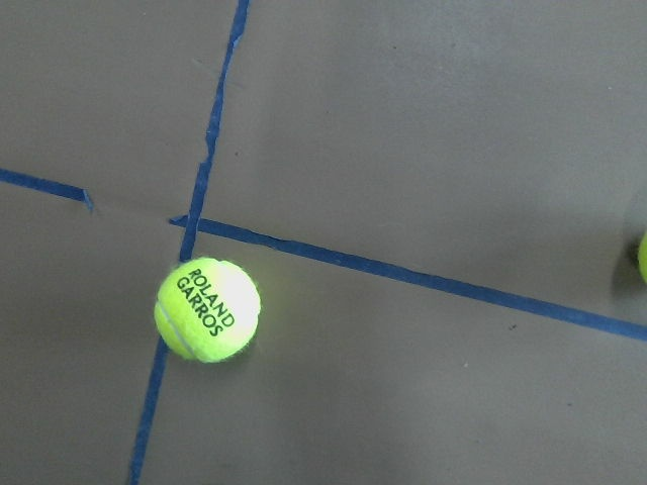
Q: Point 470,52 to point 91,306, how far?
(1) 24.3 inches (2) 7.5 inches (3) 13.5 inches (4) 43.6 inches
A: 3
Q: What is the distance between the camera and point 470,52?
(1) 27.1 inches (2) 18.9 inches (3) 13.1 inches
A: 3
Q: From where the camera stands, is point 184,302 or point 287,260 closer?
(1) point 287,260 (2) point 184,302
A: 2
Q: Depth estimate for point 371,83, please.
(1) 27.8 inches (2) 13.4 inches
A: 2
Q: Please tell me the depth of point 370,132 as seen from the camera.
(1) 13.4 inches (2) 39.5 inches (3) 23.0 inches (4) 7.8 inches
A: 1
